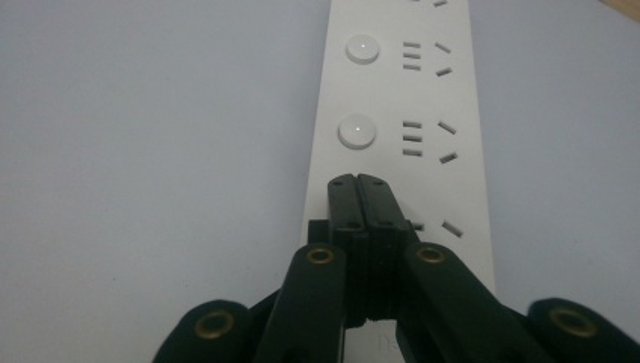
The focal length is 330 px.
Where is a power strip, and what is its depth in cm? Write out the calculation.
Position in the image: (399, 120)
Edges: (313, 145), (480, 145)
Apparent span = 480 - 313 = 167 px
Actual span ≈ 6.4 cm
Depth = focal length × actual span / apparent span = 330 × 6.4 / 167 = 12.6 cm
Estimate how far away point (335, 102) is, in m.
0.13
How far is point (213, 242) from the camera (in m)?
0.14
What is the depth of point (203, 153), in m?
0.15
